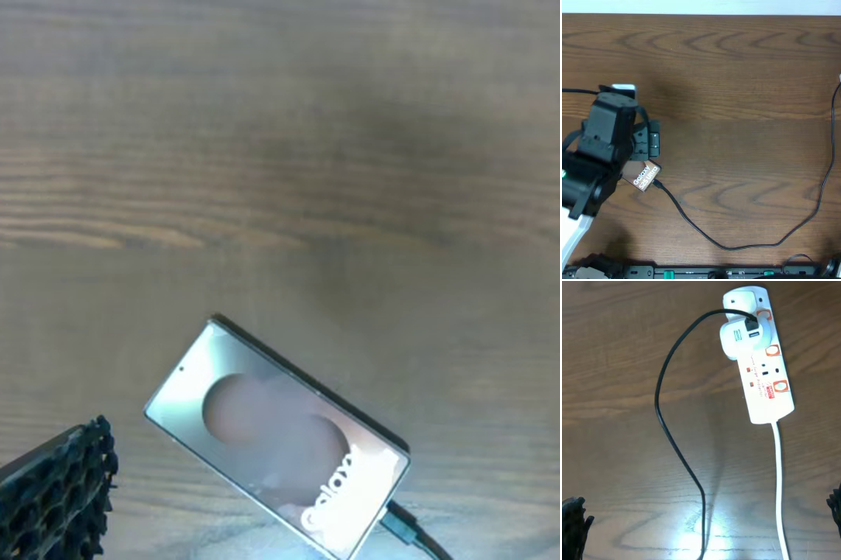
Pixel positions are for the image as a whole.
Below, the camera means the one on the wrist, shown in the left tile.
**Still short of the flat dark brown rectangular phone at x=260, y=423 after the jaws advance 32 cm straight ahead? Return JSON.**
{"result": false}

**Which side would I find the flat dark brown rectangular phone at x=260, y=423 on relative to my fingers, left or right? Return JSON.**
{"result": "left"}

